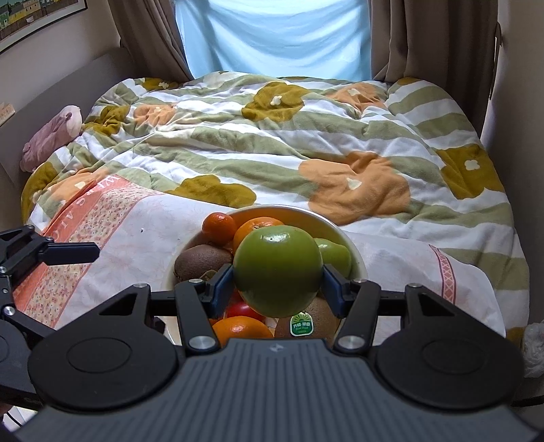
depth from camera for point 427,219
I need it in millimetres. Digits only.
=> 498
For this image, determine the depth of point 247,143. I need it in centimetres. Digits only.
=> 77.3
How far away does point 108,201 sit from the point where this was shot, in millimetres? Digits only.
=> 399
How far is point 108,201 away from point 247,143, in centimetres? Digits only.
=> 47.5
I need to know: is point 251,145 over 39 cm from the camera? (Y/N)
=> Y
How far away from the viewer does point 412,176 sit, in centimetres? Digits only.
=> 56.6
